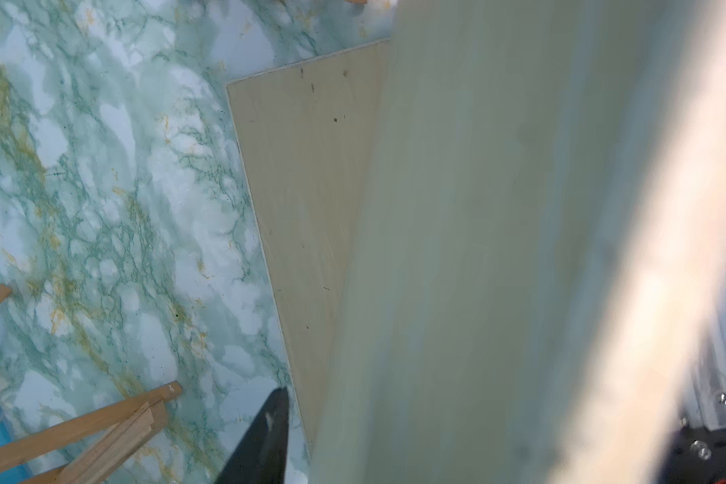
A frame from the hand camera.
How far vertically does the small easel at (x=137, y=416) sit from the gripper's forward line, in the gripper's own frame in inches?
down: 9.4 in
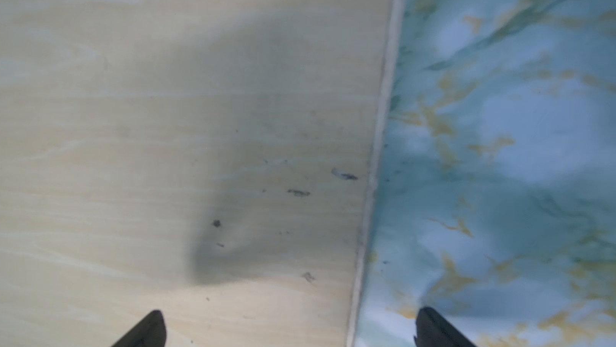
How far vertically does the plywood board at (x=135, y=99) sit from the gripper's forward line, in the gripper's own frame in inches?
up: 2.8 in
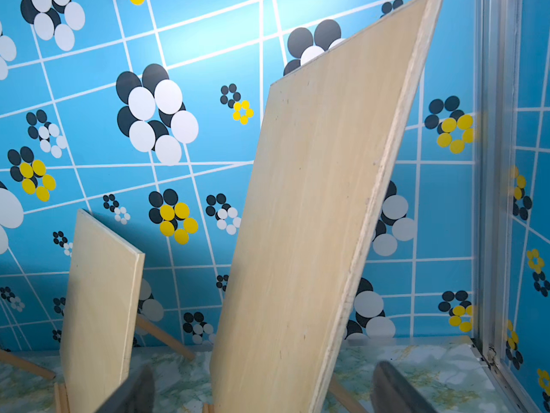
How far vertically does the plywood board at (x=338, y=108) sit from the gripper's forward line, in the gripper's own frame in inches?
up: 2.3 in
